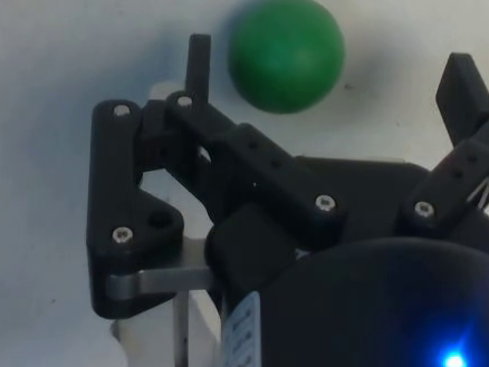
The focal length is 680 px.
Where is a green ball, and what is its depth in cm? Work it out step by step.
Location: (285, 63)
Edge pixels: (229, 54), (343, 54)
Size in pixels = 343 - 229 = 114 px
Real size: about 4.1 cm
Depth = focal length * real size / size in pixels = 680 * 4.1 / 114 = 24.5 cm
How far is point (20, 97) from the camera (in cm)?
27.4
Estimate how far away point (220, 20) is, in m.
0.262
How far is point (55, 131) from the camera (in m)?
0.288
